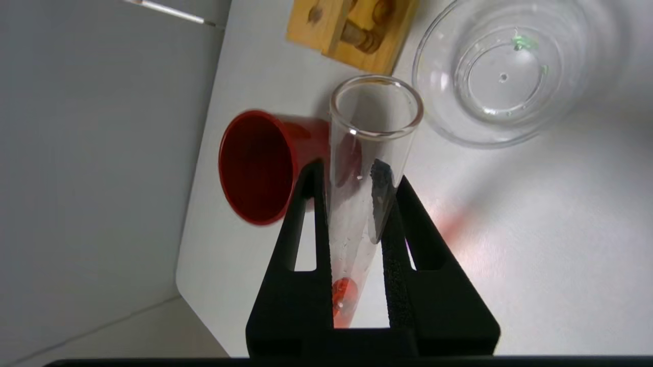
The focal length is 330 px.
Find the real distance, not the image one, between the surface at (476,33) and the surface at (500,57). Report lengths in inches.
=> Just about 0.9 inches.
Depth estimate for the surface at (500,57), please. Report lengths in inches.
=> It's roughly 8.3 inches from the lens.
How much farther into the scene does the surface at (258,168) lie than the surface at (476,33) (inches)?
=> By about 2.3 inches.
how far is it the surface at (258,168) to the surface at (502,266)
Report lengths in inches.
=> Roughly 7.8 inches in a straight line.
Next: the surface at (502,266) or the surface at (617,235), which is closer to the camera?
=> The surface at (617,235) is closest.
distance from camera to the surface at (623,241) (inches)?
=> 7.3 inches.
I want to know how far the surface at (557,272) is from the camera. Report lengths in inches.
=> The camera is 8.1 inches from the surface at (557,272).
